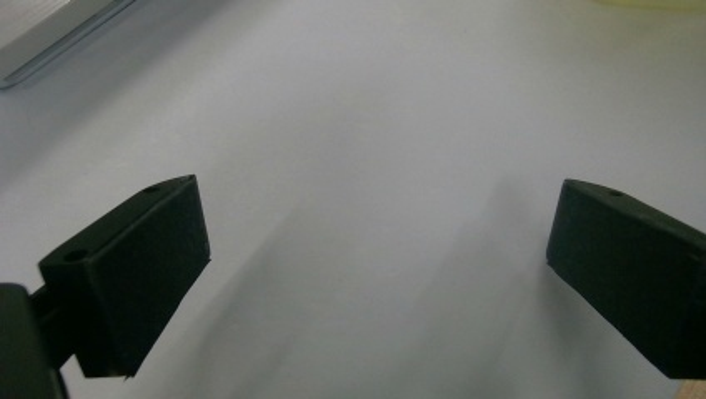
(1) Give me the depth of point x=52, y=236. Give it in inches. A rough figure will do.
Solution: I'd estimate 5 inches.
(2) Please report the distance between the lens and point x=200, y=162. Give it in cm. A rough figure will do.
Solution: It's about 13 centimeters away.
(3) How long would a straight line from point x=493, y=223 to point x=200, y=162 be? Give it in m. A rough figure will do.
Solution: Around 0.10 meters.
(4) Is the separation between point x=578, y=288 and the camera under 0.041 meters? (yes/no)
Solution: no
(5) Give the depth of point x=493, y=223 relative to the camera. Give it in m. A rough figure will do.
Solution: About 0.11 meters.
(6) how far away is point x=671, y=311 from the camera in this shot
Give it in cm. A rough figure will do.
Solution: Estimated at 6 centimeters.
